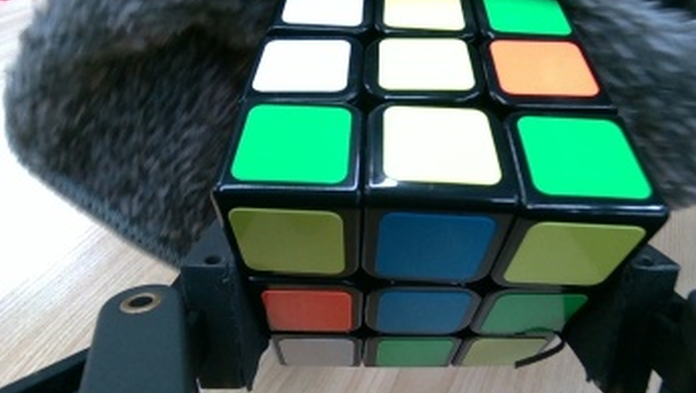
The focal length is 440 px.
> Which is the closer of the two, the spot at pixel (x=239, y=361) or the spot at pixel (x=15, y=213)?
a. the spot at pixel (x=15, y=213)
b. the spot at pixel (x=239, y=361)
b
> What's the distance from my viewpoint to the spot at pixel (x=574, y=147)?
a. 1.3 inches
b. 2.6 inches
b
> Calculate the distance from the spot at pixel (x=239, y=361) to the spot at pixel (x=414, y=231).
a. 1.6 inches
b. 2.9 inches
a
